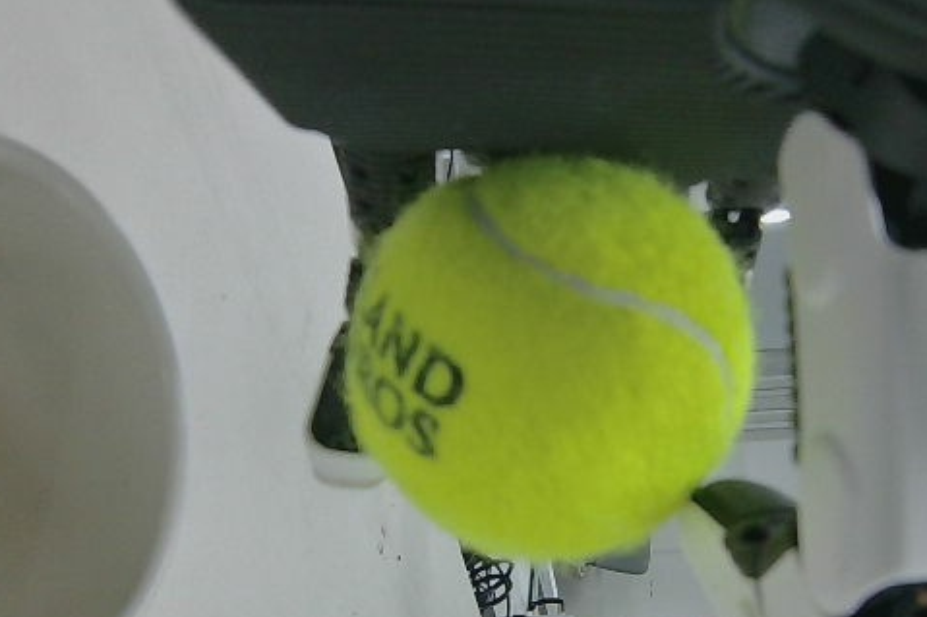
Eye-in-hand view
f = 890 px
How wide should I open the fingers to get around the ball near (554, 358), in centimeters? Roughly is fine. 5 centimeters
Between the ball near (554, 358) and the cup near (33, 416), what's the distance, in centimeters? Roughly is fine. 15 centimeters
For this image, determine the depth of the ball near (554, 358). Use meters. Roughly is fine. 0.10 meters
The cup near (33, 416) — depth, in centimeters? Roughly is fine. 20 centimeters
